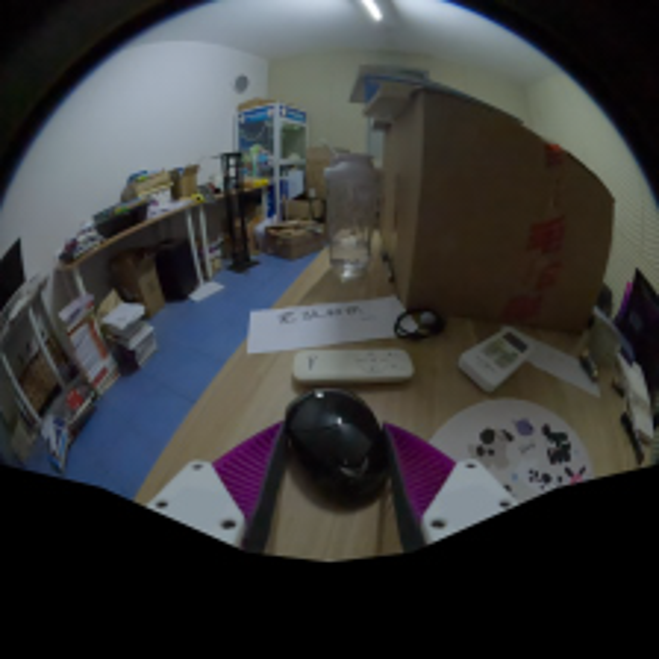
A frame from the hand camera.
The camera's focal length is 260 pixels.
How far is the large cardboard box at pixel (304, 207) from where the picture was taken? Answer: 282.9 cm
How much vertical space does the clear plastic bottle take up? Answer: 20.8 cm
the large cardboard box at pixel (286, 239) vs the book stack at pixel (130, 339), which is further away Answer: the large cardboard box
